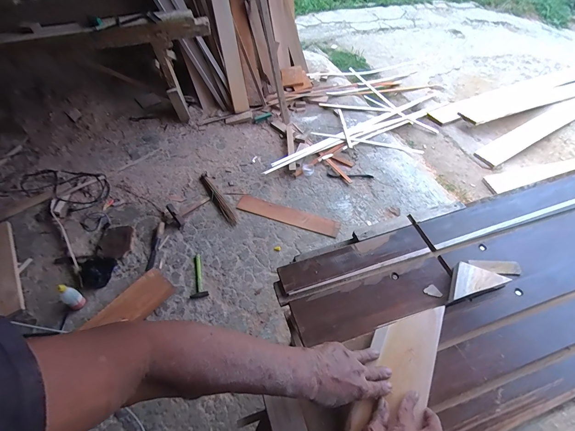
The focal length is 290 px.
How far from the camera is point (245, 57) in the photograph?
87.45 inches

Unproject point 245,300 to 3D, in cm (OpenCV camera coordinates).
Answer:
(-20.6, 41.2, 141.9)

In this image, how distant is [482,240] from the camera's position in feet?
2.194

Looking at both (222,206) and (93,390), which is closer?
(93,390)

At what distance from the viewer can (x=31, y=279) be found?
1465 millimetres

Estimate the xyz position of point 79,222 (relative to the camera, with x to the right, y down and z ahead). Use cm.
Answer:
(-118.7, 4.1, 166.8)

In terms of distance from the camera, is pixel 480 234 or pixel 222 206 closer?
pixel 480 234

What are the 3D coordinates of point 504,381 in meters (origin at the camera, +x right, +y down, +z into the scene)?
(0.373, 0.286, 0.501)

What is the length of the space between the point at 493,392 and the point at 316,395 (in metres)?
0.332

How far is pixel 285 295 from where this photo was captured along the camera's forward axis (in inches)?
23.61

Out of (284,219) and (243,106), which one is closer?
(284,219)

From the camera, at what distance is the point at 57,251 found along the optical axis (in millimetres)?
1549

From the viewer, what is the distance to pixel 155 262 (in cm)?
155.1

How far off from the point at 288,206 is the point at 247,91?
1048 millimetres

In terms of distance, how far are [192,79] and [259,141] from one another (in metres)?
0.659

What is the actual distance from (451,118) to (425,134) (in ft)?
0.892

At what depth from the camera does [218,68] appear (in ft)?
6.916

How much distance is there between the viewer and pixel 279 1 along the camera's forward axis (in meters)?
2.274

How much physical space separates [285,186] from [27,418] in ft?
5.543

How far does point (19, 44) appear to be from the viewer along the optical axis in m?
1.535

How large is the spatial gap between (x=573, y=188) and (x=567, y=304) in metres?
0.359

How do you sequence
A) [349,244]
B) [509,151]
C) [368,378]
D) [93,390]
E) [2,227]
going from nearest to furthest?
[93,390], [368,378], [349,244], [2,227], [509,151]

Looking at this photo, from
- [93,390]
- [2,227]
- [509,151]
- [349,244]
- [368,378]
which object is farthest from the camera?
[509,151]
